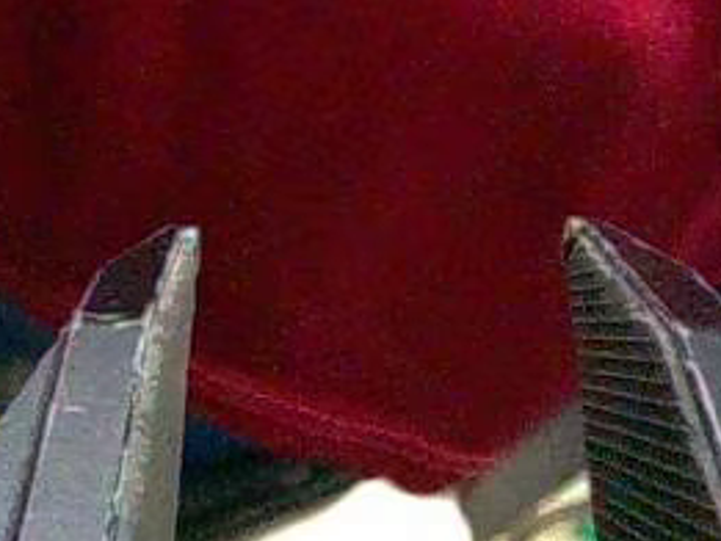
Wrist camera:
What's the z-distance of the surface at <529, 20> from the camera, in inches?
6.0 in.

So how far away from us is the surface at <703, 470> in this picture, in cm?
7.8 cm.

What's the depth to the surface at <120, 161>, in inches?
7.2 in.

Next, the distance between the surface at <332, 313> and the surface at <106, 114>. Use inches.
2.2 in.

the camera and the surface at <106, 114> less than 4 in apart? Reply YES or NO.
NO.

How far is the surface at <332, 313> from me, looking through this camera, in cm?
20.6 cm.

